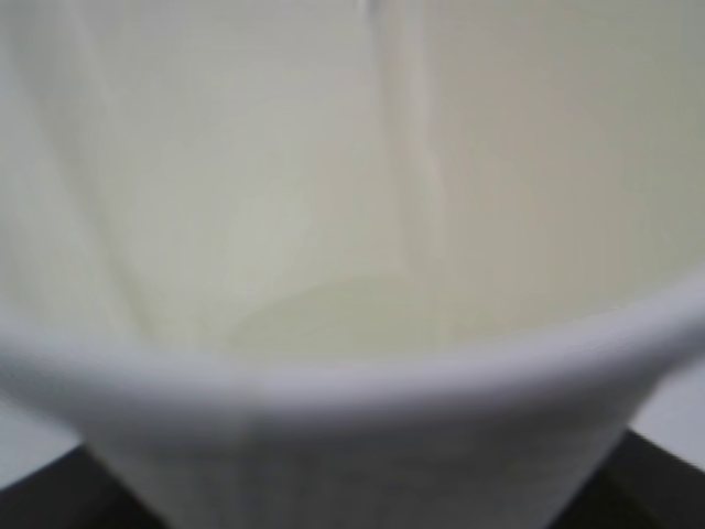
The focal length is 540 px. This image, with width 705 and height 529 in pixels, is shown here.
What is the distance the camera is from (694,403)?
0.25 m

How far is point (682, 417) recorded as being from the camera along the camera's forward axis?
0.804 ft

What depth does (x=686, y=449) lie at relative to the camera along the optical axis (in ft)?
0.77

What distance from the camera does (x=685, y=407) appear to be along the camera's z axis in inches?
9.79
